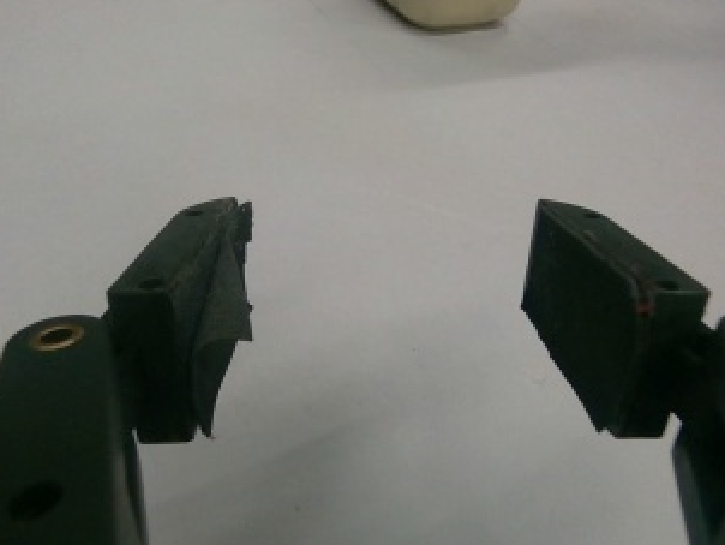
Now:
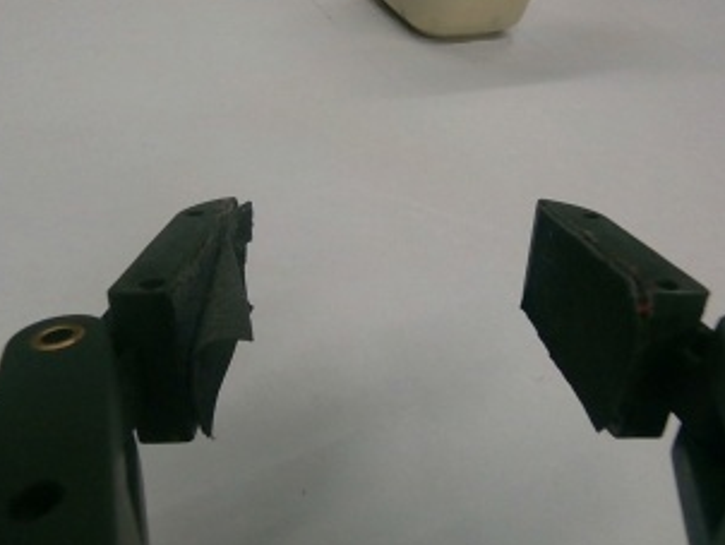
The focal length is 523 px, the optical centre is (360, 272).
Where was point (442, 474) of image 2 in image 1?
[443, 479]
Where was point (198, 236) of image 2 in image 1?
on the gripper
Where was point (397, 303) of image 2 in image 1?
[394, 304]
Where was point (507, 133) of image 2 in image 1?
[504, 126]
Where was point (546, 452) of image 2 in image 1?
[547, 454]
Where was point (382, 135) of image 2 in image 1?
[377, 131]
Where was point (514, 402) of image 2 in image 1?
[515, 403]
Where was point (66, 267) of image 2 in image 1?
[55, 275]
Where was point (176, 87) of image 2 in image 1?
[165, 86]
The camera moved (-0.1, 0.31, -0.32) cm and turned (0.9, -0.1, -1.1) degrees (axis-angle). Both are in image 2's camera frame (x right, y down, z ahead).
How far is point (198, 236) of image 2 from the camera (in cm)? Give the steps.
Match in image 1: it moves with the camera, so can't triangulate
Estimated depth ≈ 9.1 cm
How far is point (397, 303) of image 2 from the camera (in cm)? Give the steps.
Match in image 1: (394, 304)
Lens distortion: small
Corrected for the turn = (394, 304) rotated by (-0.9, 0.1, 1.1) degrees = (394, 313)
Disparity in y = 313 − 303 = 10 px
Pixels from centre = 313 − 272 = 41 px
Depth = (focal length × move down − pixels from centre × move ahead) / disparity = (523 × 0.31 − 41 × (-0.32)) / 10 = (162.13 − (-13.12)) / 10 = 175.25 / 10 = 17.5 cm
